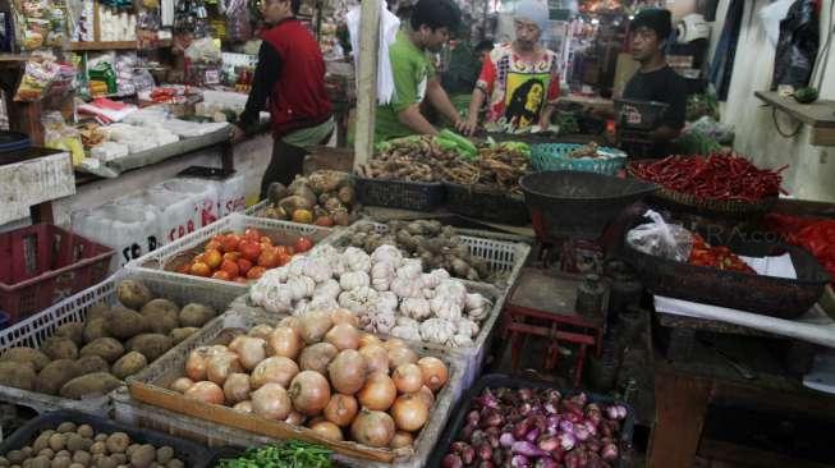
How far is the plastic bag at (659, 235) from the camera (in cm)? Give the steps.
Edges: (628, 230), (688, 260)
Real size ≈ 26.7 cm
Size in the image = √((688 - 628)² + (260 - 230)²) = 67 px
Focal length ≈ 630 px
Depth = focal length × real size / size in the image = 630 × 26.7 / 67 = 251.1 cm
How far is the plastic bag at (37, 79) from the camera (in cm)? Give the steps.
Edges: (45, 58), (31, 101)
Real size ≈ 26.5 cm
Size in the image = √((45 - 31)² + (101 - 58)²) = 45 px
Depth = focal length × real size / size in the image = 630 × 26.5 / 45 = 371.0 cm
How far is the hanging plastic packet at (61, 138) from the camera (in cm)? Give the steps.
Edges: (42, 118), (85, 157)
Real size ≈ 38.7 cm
Size in the image = √((85 - 42)² + (157 - 118)²) = 58 px
Depth = focal length × real size / size in the image = 630 × 38.7 / 58 = 420.4 cm
